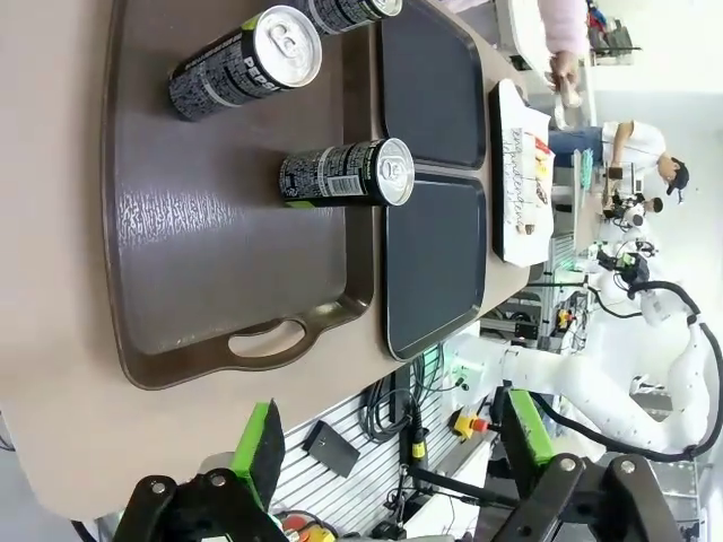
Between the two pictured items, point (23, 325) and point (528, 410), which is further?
point (23, 325)

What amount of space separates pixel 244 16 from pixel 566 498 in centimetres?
39.8

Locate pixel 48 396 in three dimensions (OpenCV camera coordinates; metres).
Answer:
(-0.218, 0.084, 0.217)

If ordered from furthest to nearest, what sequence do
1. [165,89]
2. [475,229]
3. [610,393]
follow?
[610,393] > [475,229] > [165,89]

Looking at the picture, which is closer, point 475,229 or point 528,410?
point 528,410

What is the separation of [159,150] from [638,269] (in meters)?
1.135

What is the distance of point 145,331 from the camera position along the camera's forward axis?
0.278 meters

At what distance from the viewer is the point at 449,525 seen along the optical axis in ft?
3.640

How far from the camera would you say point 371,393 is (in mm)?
767

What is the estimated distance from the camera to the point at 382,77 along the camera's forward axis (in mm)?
467

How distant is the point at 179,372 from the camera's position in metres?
0.287

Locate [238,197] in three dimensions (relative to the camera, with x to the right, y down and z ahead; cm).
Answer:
(-10.4, -6.8, 33.4)

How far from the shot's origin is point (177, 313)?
0.299 m

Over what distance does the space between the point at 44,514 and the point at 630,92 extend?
16.249ft

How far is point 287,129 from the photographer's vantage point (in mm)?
368

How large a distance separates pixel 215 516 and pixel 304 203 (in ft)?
0.961

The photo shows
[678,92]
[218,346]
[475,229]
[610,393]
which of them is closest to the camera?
[218,346]

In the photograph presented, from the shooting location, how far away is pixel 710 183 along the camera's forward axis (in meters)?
2.939

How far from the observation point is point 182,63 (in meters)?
0.245

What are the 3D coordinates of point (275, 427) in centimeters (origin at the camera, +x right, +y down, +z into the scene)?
(-3.3, 5.7, 14.5)

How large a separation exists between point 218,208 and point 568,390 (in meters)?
0.869

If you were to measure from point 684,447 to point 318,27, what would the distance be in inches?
43.58

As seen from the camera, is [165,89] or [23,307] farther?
[165,89]
